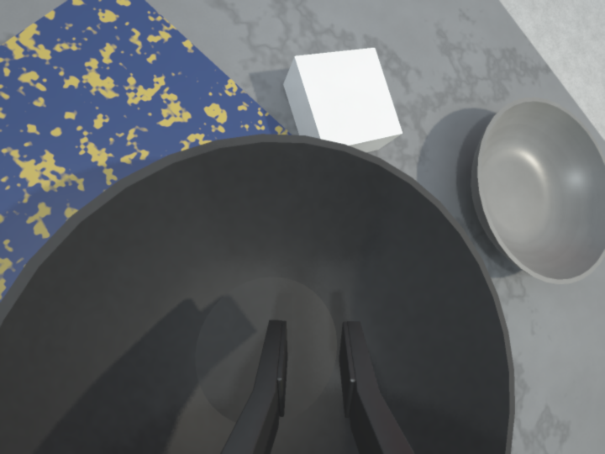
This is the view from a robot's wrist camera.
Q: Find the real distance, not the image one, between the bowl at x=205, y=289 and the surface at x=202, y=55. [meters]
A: Around 0.132 m, point to point.
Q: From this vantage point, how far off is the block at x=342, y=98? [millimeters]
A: Estimated at 165 mm.
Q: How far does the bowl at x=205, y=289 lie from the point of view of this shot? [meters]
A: It's roughly 0.151 m from the lens.
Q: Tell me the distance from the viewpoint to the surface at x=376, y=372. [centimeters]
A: I'd say 16.5 cm.
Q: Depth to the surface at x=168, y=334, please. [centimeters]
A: I'd say 14.2 cm.
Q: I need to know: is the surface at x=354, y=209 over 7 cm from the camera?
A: yes
